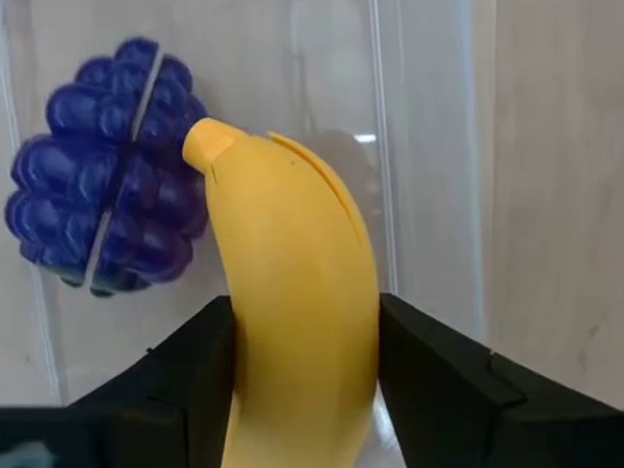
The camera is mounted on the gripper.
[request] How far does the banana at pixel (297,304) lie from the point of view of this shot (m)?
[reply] Estimated at 0.084 m.
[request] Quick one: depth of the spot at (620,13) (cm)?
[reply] The spot at (620,13) sits about 13.3 cm away.
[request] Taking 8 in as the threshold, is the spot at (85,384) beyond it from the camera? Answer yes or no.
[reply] no
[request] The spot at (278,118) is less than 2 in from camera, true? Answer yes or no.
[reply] no
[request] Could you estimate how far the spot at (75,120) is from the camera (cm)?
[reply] Estimated at 9.7 cm.
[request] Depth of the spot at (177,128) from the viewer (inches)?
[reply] It's roughly 4.2 in from the lens.
